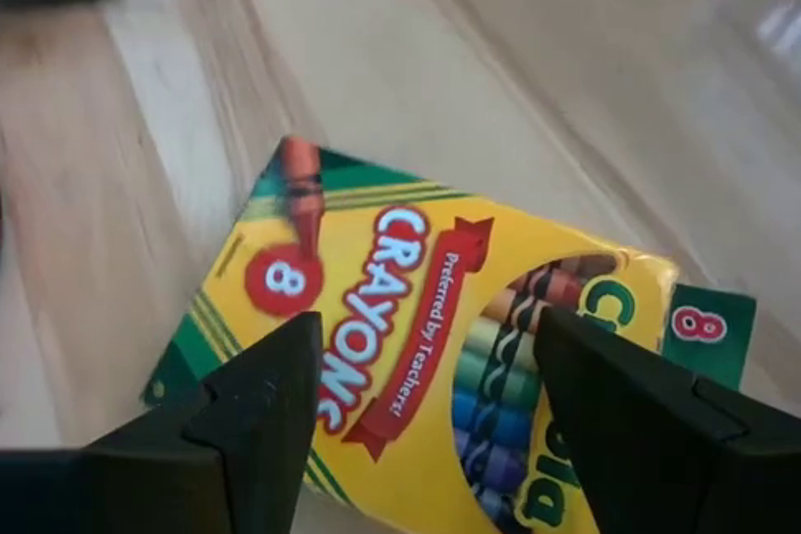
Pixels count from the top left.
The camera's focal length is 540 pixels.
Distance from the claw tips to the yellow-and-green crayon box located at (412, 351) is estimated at 1 cm.
